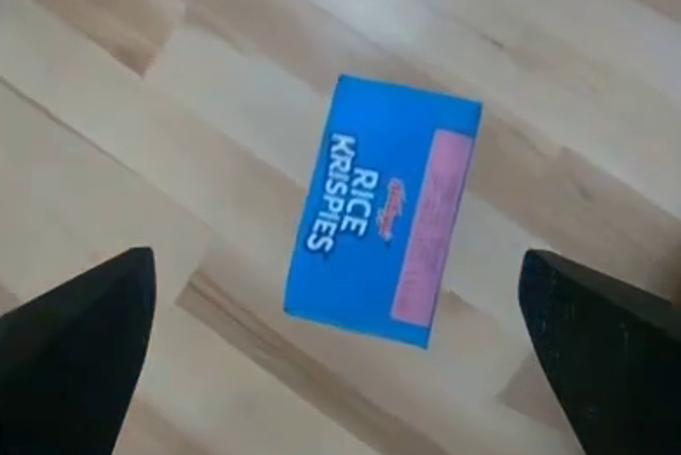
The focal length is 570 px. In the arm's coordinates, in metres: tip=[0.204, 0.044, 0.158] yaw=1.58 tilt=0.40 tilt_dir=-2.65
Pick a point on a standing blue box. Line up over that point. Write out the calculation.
Standing blue box: at (384, 210)
Spot straight below the gripper: (362, 245)
Gap right in the image ≈ 0.006 m
Gap up in the image ≈ 0.010 m
Image right, in the arm's axes = (cos(yaw), sin(yaw)) = (cos(1.58), sin(1.58)) = (-0.009, 1.000)
Image up, in the arm's axes = (-sin(yaw), cos(yaw)) = (-1.000, -0.009)
Move = gap right · image right + gap up · image up = 0.006 · (-0.009, 1.000) + 0.010 · (-1.000, -0.009) = (-0.010, 0.006) m
Goal = tip + move = (0.204, 0.044) + (-0.010, 0.006) = (0.194, 0.050) m
Distance to move = √((-0.010)² + 0.006²) = 0.012 m
Lined up before the move (within 0.02 m)? 0.012 < 0.02, so yes
